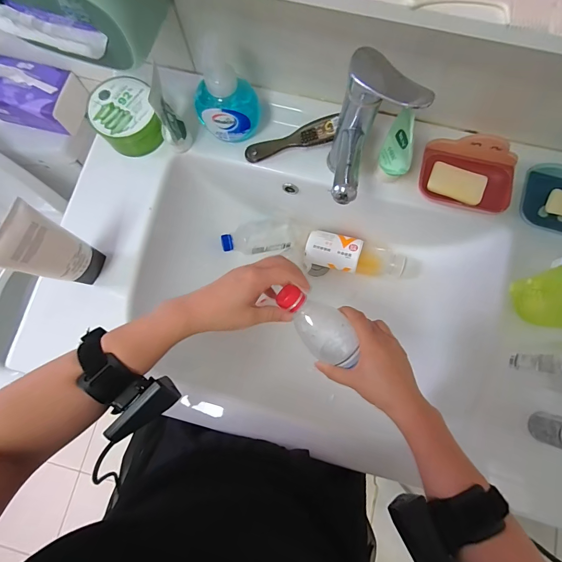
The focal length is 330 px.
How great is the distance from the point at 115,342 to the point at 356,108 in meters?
0.37

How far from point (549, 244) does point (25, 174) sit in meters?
0.94

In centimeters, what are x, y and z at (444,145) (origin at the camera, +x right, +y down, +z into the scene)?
(23.8, -19.7, 48.5)

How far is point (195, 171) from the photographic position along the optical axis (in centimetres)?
55.9

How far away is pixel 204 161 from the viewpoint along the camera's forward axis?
1.828 ft

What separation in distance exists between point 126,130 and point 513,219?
1.924ft

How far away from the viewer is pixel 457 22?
252 mm

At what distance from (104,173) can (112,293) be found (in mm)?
210

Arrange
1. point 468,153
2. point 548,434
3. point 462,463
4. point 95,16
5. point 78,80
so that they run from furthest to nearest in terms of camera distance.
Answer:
point 78,80 > point 468,153 > point 548,434 > point 95,16 > point 462,463

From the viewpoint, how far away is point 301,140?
0.52 meters

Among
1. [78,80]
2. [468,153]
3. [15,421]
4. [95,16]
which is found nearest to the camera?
[15,421]

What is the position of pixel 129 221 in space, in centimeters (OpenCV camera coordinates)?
(-23.6, -9.3, 51.9)

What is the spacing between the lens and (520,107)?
0.50m

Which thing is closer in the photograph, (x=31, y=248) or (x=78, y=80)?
(x=31, y=248)

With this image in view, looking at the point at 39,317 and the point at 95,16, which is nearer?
the point at 95,16

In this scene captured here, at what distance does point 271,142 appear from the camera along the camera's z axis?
1.707 ft

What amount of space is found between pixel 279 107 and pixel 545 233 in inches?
17.33

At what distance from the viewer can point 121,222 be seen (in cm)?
51.7

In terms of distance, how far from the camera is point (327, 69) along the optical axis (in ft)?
1.75

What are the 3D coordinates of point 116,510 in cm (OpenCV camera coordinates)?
(-18.2, 25.3, 36.8)

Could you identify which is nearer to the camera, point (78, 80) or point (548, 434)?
point (548, 434)

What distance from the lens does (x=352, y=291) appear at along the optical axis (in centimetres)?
66.3

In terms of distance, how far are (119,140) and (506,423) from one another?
766 mm
